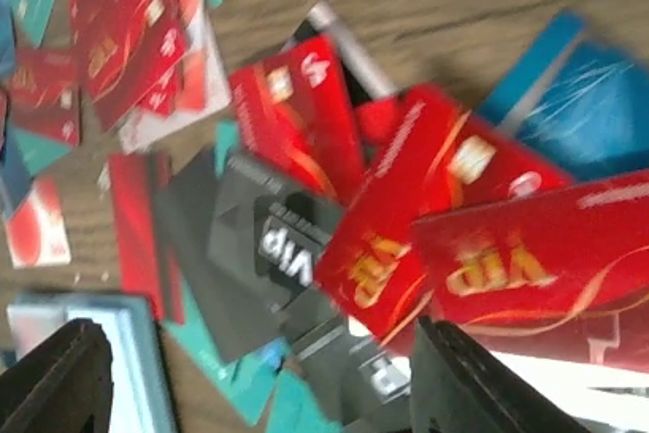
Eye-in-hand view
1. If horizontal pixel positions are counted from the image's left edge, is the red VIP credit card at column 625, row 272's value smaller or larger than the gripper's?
larger
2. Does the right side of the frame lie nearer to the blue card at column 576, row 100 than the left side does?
yes
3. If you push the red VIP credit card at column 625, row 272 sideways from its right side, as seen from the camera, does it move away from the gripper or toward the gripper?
toward the gripper
